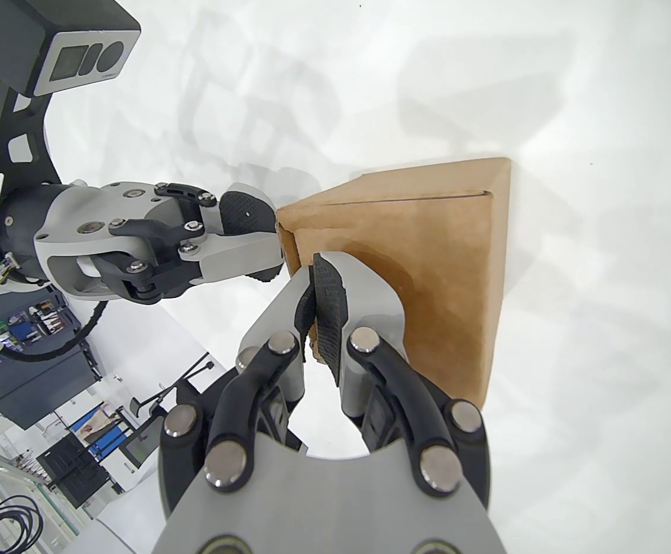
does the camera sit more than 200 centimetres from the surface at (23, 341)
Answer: Yes
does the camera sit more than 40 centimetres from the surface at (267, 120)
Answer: No
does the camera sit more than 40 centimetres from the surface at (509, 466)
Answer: No
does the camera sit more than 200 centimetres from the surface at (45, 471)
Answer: Yes
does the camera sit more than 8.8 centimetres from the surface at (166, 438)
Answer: No
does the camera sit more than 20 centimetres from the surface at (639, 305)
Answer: No
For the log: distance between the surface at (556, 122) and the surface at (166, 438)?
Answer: Around 18 centimetres, point to point.
